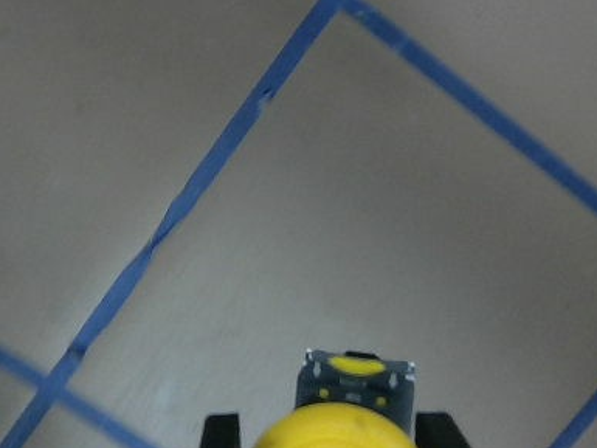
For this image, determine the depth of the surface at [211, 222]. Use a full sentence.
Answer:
The z-distance from the camera to the surface at [211, 222] is 0.351 m.
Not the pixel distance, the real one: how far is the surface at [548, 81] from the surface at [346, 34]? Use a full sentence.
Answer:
From the surface at [548, 81] to the surface at [346, 34] it is 0.101 m.
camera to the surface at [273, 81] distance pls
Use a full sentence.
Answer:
In this image, the depth of the surface at [273, 81] is roughly 0.338 m.
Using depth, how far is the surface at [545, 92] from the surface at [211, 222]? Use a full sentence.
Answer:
distance from the surface at [545, 92] to the surface at [211, 222] is roughly 0.174 m
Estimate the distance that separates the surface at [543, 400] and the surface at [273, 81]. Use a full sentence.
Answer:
Going straight from the surface at [543, 400] to the surface at [273, 81] covers 0.220 m.
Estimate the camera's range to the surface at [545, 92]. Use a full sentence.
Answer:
The picture puts the surface at [545, 92] at a depth of 0.349 m.
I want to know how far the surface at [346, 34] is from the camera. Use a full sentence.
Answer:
From the viewpoint of this photo, the surface at [346, 34] is 0.335 m away.
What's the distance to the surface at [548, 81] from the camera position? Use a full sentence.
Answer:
The estimated depth of the surface at [548, 81] from the camera is 0.348 m.
